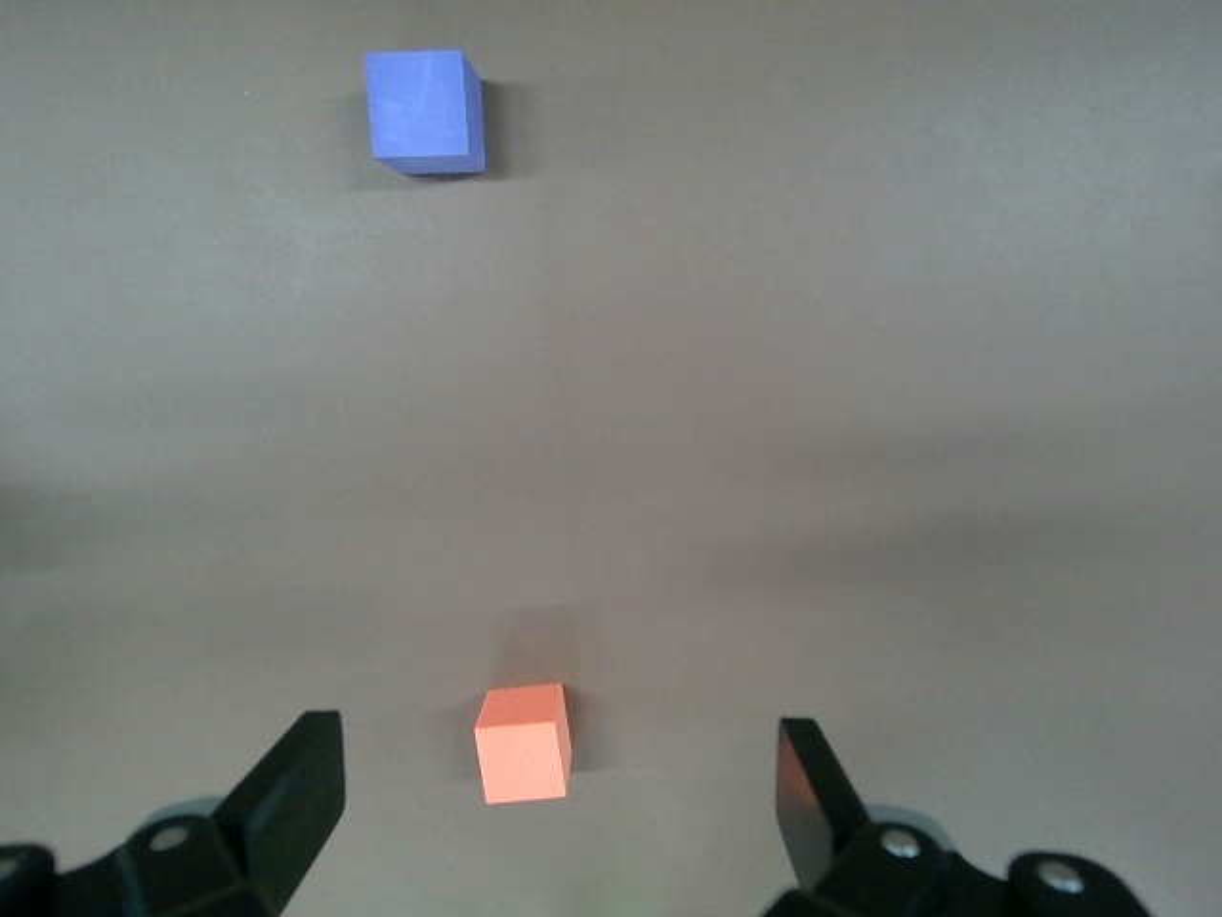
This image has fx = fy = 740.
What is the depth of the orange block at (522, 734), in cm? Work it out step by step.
Real size: about 8.5 cm
Edges: (517, 686), (529, 802)
Size in pixels = sqrt((529 - 517)^2 + (802 - 686)^2) = 117 px
Distance = focal length * real size / size in pixels = 740 * 8.5 / 117 = 53.8 cm
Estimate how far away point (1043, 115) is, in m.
0.503
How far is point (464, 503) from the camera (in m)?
0.560
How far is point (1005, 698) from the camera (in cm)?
59.3
